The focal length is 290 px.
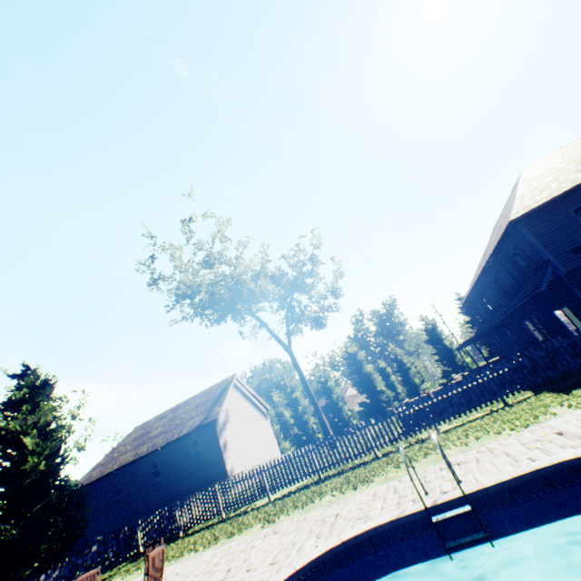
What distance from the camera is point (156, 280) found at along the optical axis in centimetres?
2669

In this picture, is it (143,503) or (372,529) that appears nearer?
(372,529)

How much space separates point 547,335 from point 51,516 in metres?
30.9

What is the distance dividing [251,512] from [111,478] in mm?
25815

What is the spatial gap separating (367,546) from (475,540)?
179 cm

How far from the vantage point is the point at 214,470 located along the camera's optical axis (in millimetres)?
25266

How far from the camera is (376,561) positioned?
511 cm

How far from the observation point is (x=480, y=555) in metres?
4.67

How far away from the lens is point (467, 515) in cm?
486

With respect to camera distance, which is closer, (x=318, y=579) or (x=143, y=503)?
(x=318, y=579)

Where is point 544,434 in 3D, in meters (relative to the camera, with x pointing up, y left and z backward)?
(-2.96, -5.22, -5.98)

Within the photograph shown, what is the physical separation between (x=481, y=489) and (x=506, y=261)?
17.6 m

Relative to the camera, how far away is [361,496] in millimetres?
7449

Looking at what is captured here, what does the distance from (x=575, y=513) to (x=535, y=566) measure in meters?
1.00

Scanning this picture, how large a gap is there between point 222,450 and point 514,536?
25.2m

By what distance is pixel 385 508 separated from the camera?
5910 mm

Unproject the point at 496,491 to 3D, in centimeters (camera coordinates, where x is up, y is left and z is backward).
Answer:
(-332, -340, -480)

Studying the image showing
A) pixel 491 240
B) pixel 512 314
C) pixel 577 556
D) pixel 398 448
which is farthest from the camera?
pixel 491 240

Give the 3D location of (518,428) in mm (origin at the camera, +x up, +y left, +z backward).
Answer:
(-3512, -5830, -7418)

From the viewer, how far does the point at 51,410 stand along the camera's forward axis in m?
18.6

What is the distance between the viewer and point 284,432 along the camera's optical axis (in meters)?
62.8

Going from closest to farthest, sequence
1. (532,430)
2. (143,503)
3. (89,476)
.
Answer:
(532,430)
(143,503)
(89,476)

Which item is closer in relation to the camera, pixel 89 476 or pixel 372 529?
pixel 372 529
